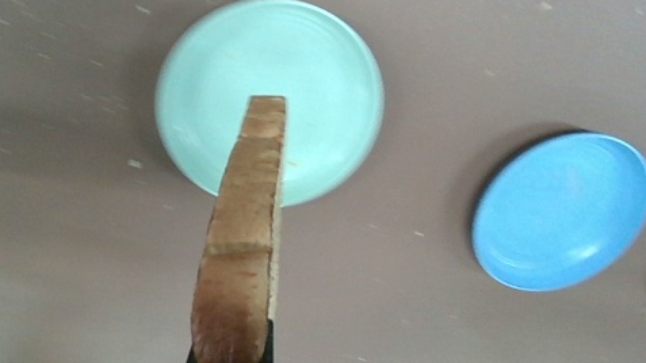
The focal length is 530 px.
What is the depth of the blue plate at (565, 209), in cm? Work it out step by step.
Actual size ≈ 19.8 cm
Edges: (495, 278), (629, 145)
Size in the image = √((629 − 495)² + (278 − 145)²) = 189 px
Distance from the camera = focal length × actual size ÷ size in the image = 530 × 19.8 ÷ 189 = 55.5 cm
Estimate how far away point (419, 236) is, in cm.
58.1
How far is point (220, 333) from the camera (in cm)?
12.3
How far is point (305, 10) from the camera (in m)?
0.444
